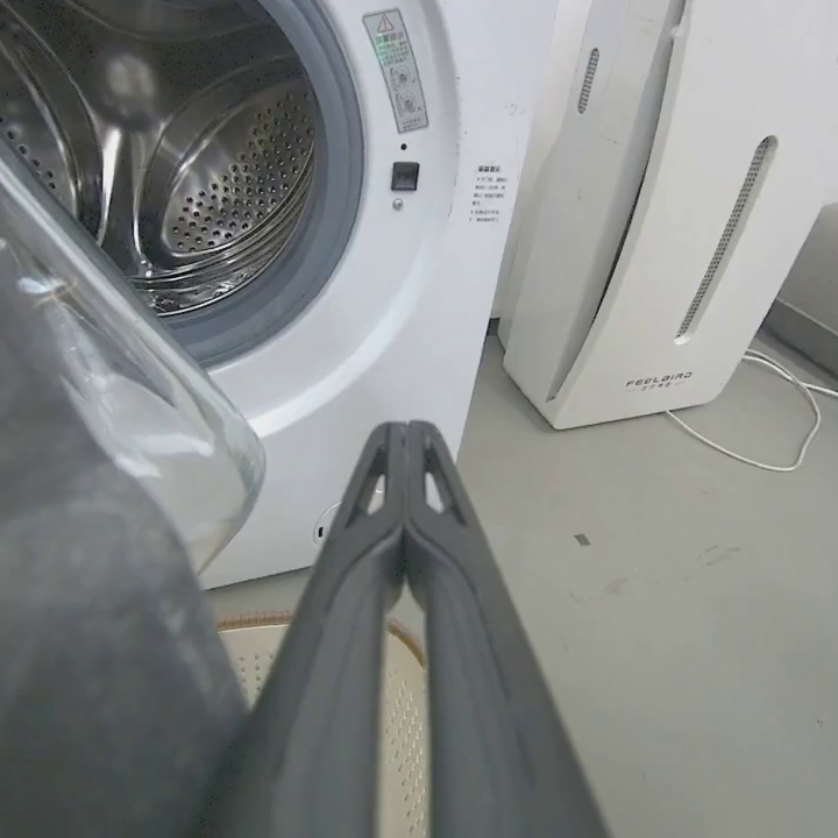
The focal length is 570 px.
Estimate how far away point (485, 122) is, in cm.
42.3
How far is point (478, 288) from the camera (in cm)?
50.8
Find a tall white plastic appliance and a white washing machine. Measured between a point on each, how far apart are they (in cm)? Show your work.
Tall white plastic appliance: pixel (725, 85), depth: about 63.6 cm
White washing machine: pixel (321, 286), depth: about 48.4 cm
Gap in the image plane: about 51.3 cm
Depth gap = 63.6 - 48.4 = 15.2 cm
Distance = sqrt(gap in the image plane^2 + depth gap^2) = sqrt(51.3^2 + 15.2^2) = 53.5 cm
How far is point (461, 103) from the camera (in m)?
0.41
